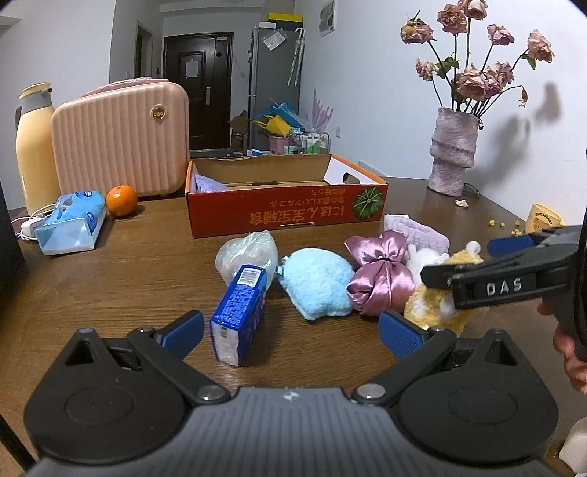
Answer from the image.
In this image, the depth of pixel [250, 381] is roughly 195 mm.
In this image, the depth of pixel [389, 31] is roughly 1054 mm.
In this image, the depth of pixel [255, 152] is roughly 2824 mm.
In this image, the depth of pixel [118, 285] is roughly 276 mm.
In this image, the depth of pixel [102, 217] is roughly 383 mm.
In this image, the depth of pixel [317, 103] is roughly 2213 mm.
